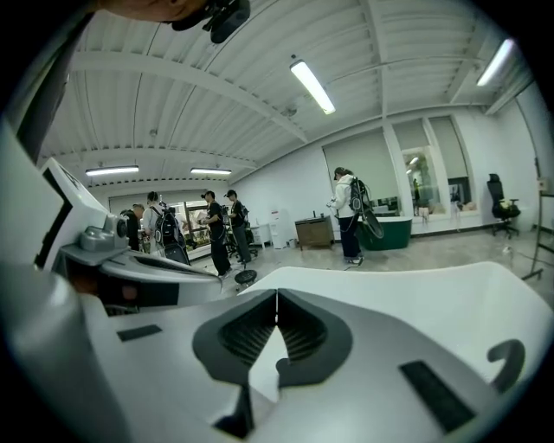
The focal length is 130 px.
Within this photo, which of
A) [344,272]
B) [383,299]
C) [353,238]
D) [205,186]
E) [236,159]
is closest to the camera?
[383,299]

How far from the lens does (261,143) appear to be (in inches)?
119.05

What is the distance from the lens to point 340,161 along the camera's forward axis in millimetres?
2919

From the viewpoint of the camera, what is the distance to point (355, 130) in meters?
2.475

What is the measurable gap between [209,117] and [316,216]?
3.253 meters

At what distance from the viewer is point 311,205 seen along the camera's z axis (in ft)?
11.620

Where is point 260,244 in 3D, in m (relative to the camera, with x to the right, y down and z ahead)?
(-0.561, 0.701, 4.363)

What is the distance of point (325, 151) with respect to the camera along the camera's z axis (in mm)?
3070

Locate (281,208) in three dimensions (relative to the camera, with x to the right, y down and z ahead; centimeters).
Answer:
(12.9, -48.9, 408.6)

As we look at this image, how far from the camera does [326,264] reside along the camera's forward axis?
2177mm

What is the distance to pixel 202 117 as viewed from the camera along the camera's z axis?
166.7 centimetres

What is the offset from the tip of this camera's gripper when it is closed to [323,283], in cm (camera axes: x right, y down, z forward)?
(27.3, 29.6, 59.9)

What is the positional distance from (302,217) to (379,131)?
2.995 metres

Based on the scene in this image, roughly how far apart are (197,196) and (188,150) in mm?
2346

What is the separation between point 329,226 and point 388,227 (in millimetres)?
1258

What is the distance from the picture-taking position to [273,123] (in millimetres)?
2324

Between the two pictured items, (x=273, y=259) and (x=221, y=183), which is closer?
(x=273, y=259)

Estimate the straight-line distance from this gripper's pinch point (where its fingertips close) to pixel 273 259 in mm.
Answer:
3043

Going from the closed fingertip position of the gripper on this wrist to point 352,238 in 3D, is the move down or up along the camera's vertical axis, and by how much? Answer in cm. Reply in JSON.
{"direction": "down", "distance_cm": 17.3}

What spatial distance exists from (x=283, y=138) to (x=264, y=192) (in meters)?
1.858

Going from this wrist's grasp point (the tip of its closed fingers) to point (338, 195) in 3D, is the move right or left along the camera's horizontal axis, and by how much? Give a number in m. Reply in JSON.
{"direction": "right", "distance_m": 0.894}

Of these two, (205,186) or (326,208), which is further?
(205,186)

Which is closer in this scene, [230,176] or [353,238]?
[353,238]

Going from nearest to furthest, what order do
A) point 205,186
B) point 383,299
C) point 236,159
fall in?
point 383,299
point 236,159
point 205,186

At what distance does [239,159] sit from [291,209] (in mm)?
2154

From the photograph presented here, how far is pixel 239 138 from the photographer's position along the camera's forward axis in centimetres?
261.7

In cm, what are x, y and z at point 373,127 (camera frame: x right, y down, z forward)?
(220.7, -221.7, 221.8)
